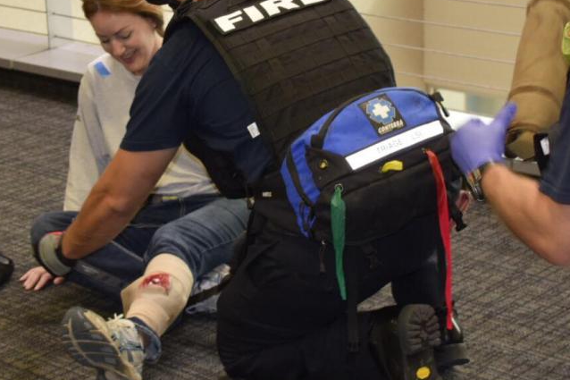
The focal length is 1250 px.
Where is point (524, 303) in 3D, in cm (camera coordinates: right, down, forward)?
(66, 31, 344)

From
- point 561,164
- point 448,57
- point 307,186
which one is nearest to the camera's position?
point 561,164

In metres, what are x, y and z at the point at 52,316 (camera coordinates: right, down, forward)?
(-0.65, 0.35, 3.51)

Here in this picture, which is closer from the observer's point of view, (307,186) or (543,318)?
(307,186)

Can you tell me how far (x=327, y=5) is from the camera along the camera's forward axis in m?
2.95

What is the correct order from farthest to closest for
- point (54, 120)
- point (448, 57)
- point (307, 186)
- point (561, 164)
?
point (448, 57)
point (54, 120)
point (307, 186)
point (561, 164)

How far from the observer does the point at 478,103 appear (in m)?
12.9

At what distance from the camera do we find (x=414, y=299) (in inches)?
121

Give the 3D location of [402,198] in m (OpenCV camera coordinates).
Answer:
(0.25, 0.02, 2.64)

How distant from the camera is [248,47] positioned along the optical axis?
2792mm

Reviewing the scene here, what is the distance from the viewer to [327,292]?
289cm

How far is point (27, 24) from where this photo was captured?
8336 millimetres

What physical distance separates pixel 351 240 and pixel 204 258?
812 millimetres

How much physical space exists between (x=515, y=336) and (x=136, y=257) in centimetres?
106

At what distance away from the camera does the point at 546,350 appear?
319 cm

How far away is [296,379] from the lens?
3.02m

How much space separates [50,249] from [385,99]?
4.06 ft

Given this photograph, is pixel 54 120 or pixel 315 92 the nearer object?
pixel 315 92

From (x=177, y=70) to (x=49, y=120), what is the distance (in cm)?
241

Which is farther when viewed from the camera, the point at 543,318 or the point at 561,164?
the point at 543,318

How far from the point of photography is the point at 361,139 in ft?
8.63

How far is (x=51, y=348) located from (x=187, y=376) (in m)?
0.41

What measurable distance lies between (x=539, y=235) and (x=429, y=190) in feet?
1.95
